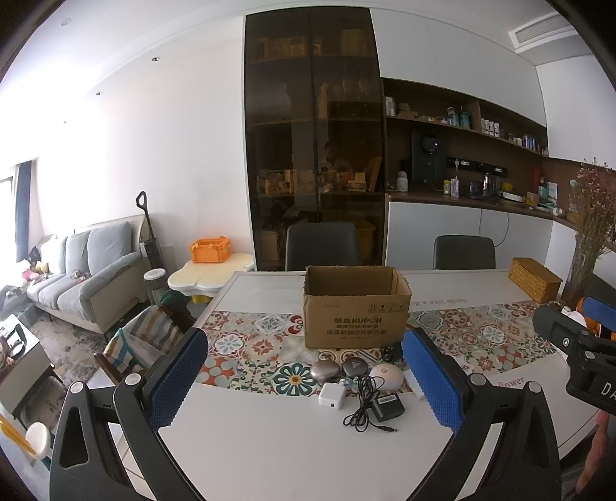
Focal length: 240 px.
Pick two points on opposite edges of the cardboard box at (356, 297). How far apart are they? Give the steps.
Actual size ≈ 20.3 cm
Opposite edges: (356, 348), (357, 266)
Size in pixels = sqrt((357 - 356)^2 + (348 - 266)^2) = 82 px
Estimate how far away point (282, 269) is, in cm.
163.8
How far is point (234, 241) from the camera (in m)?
1.900
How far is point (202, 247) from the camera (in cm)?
170.1
